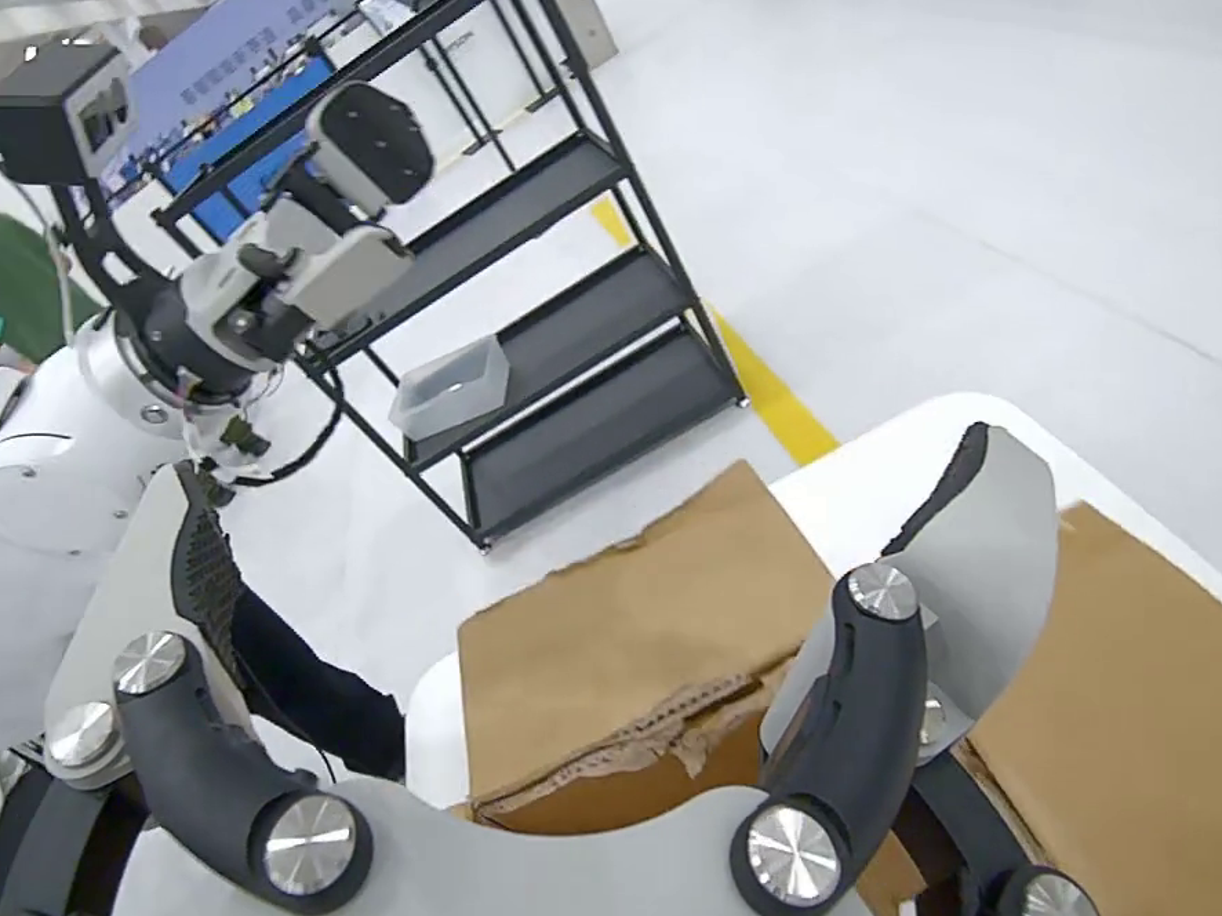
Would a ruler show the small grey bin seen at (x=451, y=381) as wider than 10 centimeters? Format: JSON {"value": true}
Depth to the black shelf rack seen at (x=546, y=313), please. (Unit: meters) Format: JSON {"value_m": 1.699}
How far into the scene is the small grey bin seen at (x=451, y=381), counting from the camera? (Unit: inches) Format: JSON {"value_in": 64.9}
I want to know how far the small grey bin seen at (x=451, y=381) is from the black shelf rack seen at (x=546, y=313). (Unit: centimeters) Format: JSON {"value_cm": 29.3}
